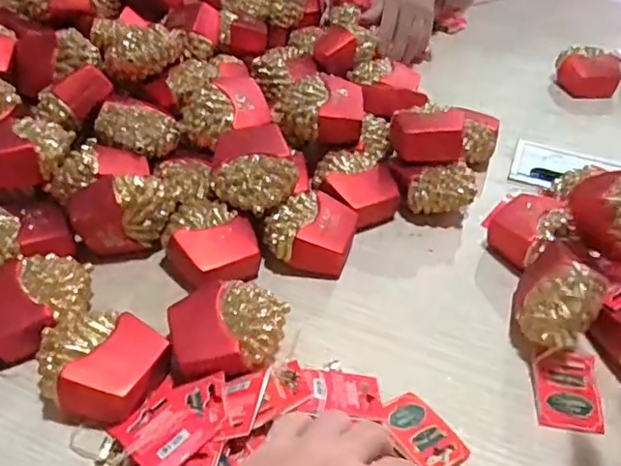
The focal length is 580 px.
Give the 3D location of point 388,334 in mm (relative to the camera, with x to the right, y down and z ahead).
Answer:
(62, 80, 462)

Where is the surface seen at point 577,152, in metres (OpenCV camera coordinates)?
(0.297, -0.090, 0.644)

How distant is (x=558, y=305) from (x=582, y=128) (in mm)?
361

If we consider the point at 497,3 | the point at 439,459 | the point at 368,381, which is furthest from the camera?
the point at 497,3

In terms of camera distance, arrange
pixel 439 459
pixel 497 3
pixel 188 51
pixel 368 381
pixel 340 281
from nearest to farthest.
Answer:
pixel 439 459, pixel 368 381, pixel 340 281, pixel 188 51, pixel 497 3

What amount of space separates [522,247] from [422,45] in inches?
15.82

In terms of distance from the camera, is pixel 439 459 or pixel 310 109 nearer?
pixel 439 459

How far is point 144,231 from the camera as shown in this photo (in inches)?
19.52

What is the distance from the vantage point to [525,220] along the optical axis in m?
0.509

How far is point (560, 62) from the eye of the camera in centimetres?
76.2

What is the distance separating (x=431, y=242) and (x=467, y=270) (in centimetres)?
4.6

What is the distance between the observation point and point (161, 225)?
503mm

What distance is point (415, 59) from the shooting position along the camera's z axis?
798mm

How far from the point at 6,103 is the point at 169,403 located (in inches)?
12.64

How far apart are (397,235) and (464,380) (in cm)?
16.1

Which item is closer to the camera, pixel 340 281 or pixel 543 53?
pixel 340 281

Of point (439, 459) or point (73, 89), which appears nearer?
point (439, 459)

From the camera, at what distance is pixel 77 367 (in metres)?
0.377

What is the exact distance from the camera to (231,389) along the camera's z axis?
397 mm

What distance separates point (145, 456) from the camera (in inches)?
14.12

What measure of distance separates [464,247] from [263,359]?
23.3cm

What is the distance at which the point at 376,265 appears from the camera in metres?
0.516

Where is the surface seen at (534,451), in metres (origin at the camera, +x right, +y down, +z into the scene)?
(0.153, 0.150, 0.396)
